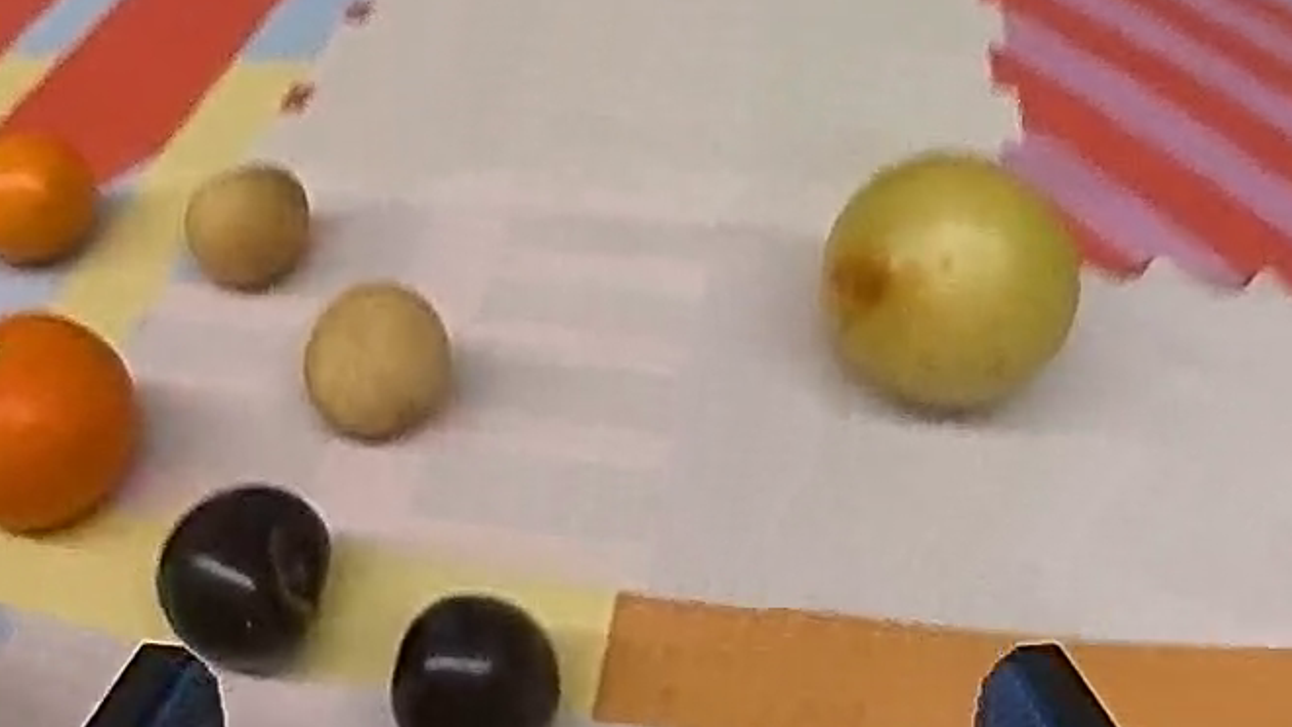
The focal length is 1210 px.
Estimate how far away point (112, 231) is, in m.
0.27
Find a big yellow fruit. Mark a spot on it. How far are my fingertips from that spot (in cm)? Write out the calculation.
Where the fingertips would meet: pixel (610, 662), depth ~ 12.9 cm
Big yellow fruit: pixel (945, 264), depth ~ 19.9 cm
Ahead = object depth - fingertip depth = 19.9 - 12.9 = 7.0 cm
Right of the fingertips ~ 5.7 cm
Down from the fingertips ~ -4.8 cm
Straight-line distance = sqrt(ahead**2 + right**2 + down**2) = sqrt(7.0**2 + 5.7**2 + (-4.8)**2) = 10.2 cm
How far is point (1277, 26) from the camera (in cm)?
34.7
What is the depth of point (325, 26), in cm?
34.1
